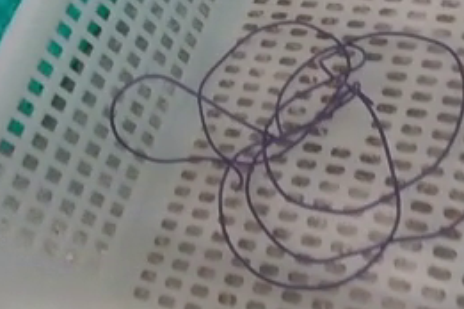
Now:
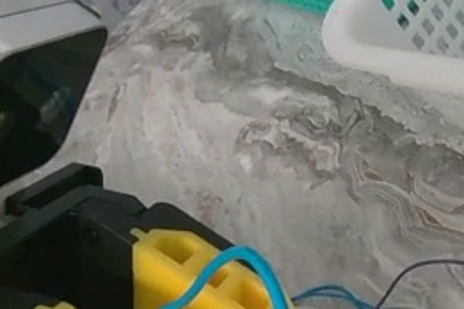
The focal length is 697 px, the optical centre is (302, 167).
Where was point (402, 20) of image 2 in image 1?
[0, 223]
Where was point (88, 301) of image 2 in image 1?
out of view
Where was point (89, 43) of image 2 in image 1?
moved
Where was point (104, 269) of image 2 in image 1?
out of view
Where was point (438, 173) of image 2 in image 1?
out of view
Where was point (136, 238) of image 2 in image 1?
out of view
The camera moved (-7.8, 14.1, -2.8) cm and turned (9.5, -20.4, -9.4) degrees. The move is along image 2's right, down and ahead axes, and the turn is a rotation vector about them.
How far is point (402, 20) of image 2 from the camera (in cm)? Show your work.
Match in image 1: (0, 223)
Lens distortion: small
Without the rotation = (0, 223) rotated by (-9.5, 20.4, 9.4) degrees = (247, 305)
Disparity in y = 305 - 20 = 285 px
Pixels from centre = 305 - 167 = 138 px
Depth = (focal length * move down - pixels from centre * move ahead) / disparity = (697 * 14.1 - 138 * (-2.8)) / 285 = (9827.7 - (-386.4)) / 285 = 10214.1 / 285 = 35.8 cm
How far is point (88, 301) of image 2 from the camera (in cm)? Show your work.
Match in image 1: out of view, so can't triangulate
Depth by eye ≈ 19.4 cm
